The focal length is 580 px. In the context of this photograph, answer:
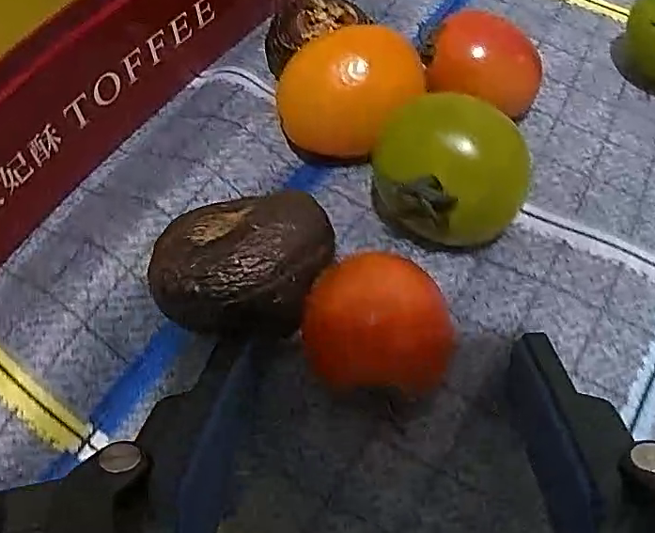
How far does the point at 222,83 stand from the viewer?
17.2 centimetres

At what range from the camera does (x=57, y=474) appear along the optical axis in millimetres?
115

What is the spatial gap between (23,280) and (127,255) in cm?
3.3

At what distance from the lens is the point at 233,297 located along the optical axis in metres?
0.111

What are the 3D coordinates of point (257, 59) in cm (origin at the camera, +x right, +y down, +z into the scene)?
(-2.4, -6.7, 18.0)

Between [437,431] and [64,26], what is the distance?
0.133m

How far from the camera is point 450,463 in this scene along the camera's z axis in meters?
0.116

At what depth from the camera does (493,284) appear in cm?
13.7

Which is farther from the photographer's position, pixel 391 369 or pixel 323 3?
pixel 323 3

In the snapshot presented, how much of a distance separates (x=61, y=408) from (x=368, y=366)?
0.072 metres

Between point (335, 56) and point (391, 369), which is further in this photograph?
point (335, 56)

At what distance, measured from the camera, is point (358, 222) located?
0.488ft

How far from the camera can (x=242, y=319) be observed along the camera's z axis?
11.3 cm

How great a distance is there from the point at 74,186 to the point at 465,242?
113mm

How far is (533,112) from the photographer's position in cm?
16.4

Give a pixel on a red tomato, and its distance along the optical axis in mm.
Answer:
(379, 321), 103 mm

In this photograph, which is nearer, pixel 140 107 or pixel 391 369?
pixel 391 369

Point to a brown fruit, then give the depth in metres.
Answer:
(243,262), 0.112 metres

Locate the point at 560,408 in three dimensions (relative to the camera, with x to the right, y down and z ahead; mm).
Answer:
(36, 23, 85)
